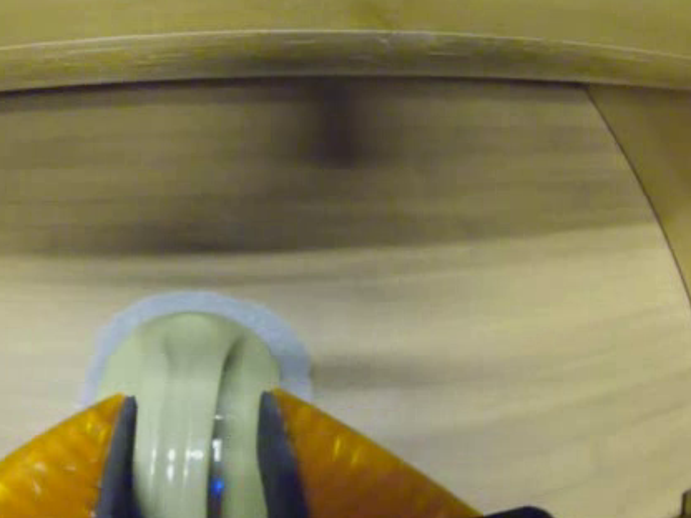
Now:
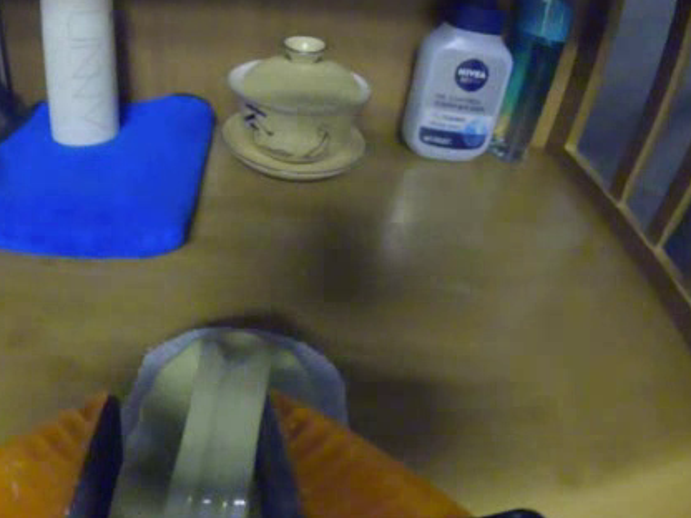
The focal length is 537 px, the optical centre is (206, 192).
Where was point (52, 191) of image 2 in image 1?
out of view
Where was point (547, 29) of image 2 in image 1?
out of view
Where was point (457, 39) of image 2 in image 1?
out of view
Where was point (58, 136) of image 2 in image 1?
out of view
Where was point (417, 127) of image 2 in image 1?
out of view
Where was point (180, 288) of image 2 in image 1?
out of view
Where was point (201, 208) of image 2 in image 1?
out of view
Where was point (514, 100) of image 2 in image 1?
out of view
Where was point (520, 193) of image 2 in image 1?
out of view
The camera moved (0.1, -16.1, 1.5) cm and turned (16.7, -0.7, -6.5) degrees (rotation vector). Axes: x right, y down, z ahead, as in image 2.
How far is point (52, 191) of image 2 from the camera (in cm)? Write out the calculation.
Match in image 1: out of view, so can't triangulate
Depth ≈ 26.9 cm
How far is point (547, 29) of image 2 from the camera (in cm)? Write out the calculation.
Match in image 1: out of view, so can't triangulate
Depth ≈ 28.4 cm
